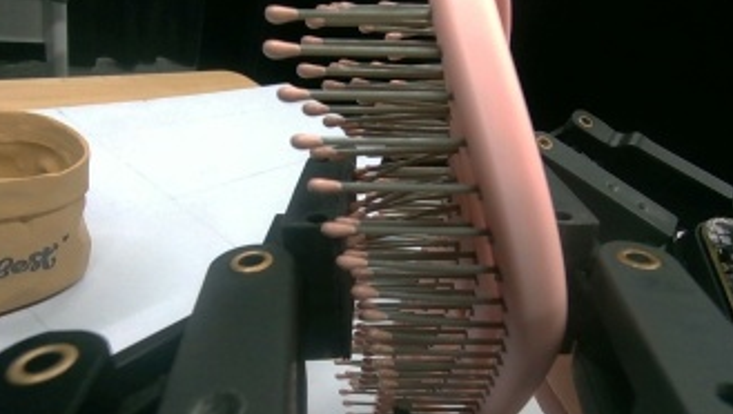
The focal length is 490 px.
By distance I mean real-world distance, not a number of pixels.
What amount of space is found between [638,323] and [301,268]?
0.05 meters

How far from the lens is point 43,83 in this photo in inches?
19.09

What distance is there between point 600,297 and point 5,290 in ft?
0.86

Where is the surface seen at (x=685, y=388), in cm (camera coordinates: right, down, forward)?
(3.5, 2.0, 5.1)

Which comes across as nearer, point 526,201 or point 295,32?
point 526,201

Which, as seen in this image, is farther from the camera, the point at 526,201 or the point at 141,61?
the point at 141,61

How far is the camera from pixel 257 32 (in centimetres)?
141.4

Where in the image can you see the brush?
[491, 205]

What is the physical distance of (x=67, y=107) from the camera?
0.43 meters

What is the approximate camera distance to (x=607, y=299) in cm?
7.0

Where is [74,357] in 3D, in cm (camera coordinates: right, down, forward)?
(-3.6, 1.9, 6.2)

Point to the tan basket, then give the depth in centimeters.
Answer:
[1,228], 21.7 centimeters

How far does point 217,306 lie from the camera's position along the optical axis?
68 mm

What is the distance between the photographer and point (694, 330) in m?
0.06

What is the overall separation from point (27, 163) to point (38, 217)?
0.181 feet

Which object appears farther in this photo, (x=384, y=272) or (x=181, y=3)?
(x=181, y=3)

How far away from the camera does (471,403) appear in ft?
0.30

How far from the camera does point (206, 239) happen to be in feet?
1.11

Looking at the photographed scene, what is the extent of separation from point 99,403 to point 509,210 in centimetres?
6.0
